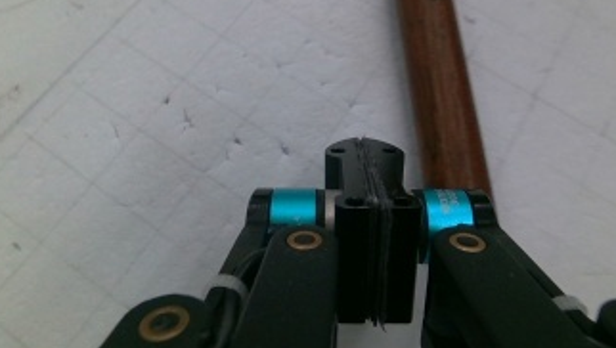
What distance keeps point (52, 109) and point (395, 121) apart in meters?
0.10

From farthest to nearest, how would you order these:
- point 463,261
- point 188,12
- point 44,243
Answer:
point 188,12 > point 44,243 > point 463,261

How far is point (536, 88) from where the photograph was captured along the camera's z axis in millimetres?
130

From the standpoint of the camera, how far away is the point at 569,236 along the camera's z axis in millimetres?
116

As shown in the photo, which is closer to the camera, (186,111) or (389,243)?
(389,243)

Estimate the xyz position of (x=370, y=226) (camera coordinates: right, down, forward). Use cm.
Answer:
(1.1, 1.0, 7.6)

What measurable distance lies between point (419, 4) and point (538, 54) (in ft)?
0.14

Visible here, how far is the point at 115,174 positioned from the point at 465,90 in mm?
105

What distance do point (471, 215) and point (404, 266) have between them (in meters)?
0.02

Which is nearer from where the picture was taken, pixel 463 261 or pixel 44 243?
pixel 463 261

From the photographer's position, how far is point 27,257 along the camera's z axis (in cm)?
11.1

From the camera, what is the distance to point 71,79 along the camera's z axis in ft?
0.41

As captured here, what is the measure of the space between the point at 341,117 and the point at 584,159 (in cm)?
7.5

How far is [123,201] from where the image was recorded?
0.379ft

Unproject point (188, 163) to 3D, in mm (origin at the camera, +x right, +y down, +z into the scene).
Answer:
(-34, -3, 119)

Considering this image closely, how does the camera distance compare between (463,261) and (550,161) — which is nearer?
(463,261)

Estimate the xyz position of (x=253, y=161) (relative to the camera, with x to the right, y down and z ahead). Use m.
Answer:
(-0.016, -0.004, 0.120)

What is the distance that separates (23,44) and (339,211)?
11.8 cm

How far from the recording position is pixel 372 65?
0.13 m

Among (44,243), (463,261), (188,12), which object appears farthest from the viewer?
(188,12)

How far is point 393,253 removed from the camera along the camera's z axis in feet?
0.24

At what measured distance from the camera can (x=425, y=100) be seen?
0.12 metres

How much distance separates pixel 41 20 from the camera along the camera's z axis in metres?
0.13
